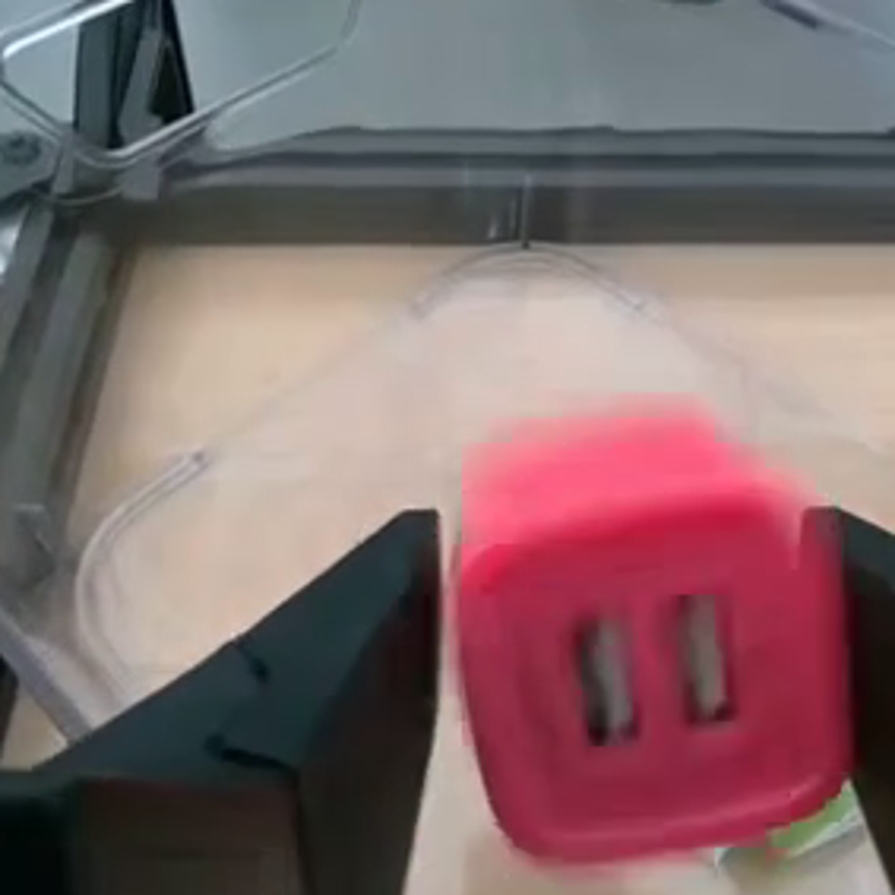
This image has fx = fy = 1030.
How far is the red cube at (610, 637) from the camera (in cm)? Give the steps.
Physical size ≈ 3.2 cm
Edges: (460, 649), (845, 619)
Size in the image = √((845 - 460)² + (649 - 619)²) = 386 px
Distance from the camera = focal length · physical size / size in the image = 1030 · 3.2 / 386 = 8.5 cm
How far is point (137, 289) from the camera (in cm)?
25.1
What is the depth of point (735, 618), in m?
0.084
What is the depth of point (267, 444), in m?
0.224
